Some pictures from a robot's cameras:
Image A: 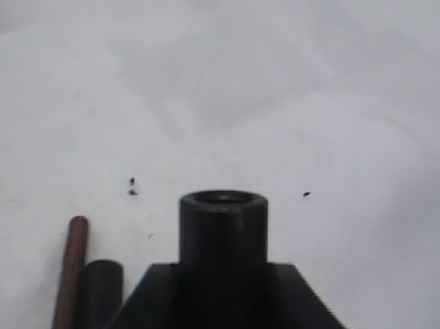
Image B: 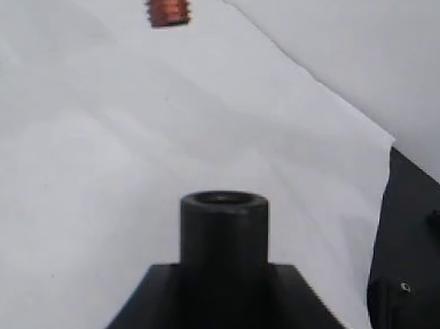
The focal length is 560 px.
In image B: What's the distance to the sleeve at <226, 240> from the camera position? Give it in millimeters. around 107 millimetres
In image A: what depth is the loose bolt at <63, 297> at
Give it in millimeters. around 231 millimetres
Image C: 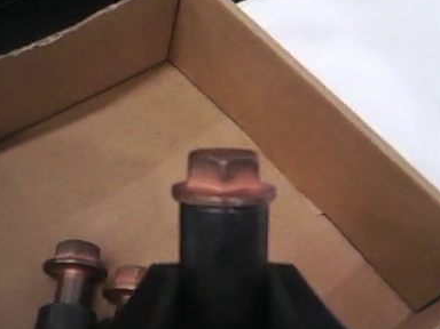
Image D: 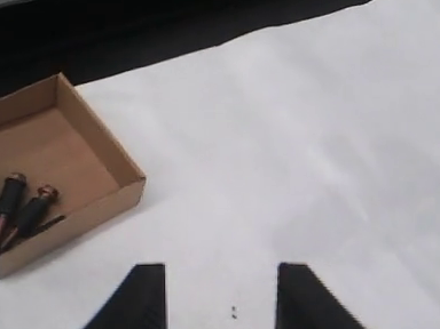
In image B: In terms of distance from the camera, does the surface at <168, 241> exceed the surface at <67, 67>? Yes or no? no
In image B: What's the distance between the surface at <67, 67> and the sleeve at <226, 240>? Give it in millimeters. around 318 millimetres
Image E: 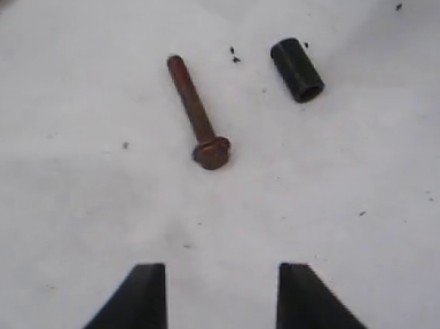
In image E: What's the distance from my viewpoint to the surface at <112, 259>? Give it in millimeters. around 260 millimetres
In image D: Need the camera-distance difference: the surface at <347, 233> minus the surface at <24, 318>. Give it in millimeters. around 135 millimetres
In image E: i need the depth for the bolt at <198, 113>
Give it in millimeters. around 278 millimetres
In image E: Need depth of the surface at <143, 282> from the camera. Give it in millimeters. around 105 millimetres
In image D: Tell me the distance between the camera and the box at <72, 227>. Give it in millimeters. around 502 millimetres
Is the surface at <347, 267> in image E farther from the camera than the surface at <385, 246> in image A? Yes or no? no
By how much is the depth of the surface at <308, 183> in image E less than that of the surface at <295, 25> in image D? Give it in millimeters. 500 millimetres
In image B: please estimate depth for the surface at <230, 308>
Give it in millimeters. around 108 millimetres
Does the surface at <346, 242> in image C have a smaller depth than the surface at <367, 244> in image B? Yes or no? yes
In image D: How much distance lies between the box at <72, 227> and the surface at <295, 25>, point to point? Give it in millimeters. around 439 millimetres
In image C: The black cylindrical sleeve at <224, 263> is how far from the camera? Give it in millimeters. around 106 millimetres
